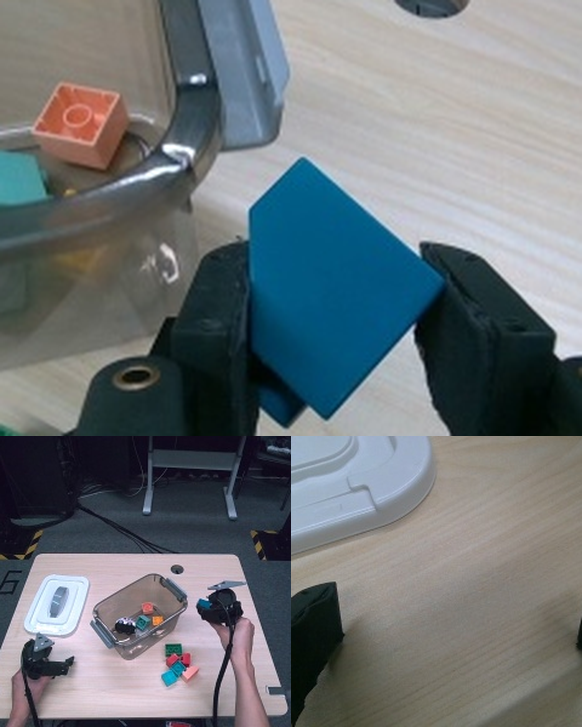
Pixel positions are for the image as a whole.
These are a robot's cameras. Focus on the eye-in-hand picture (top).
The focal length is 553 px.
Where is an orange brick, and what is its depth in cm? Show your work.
Location: (80, 122)
Edges: (39, 114), (123, 135)
Size in pixels = √((123 − 39)² + (135 − 114)²) = 87 px
Physical size ≈ 3.8 cm
Distance = focal length × physical size ÷ size in pixels = 553 × 3.8 ÷ 87 = 24.2 cm
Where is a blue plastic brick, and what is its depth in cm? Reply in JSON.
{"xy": [334, 282], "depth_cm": 8.9}
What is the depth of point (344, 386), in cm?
8.6
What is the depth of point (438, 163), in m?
0.283
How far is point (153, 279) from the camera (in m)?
0.187
